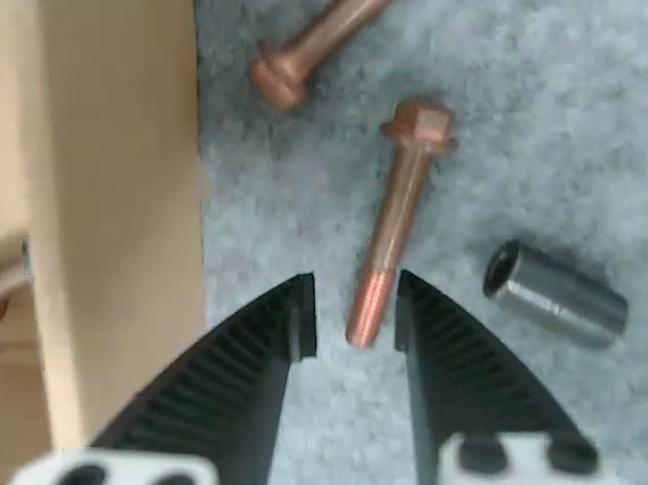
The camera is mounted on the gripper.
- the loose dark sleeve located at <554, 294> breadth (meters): 0.017
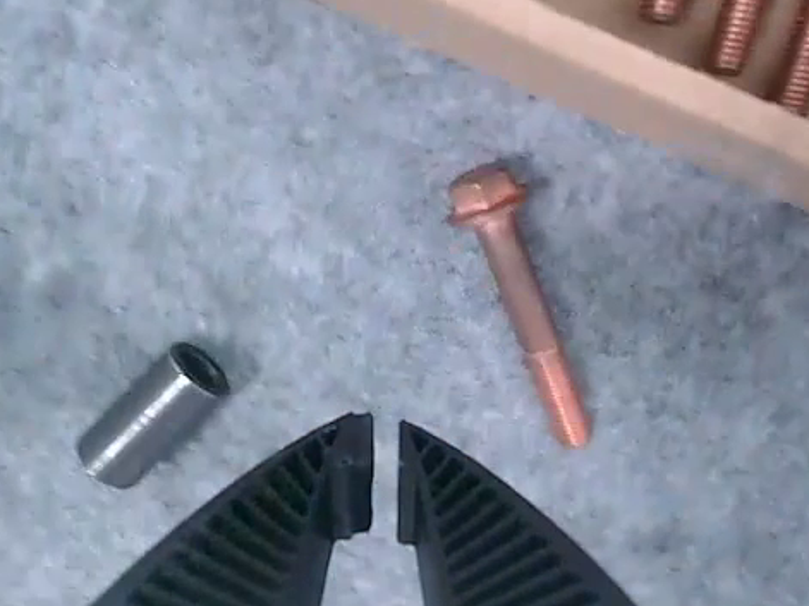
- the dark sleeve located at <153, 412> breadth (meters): 0.017
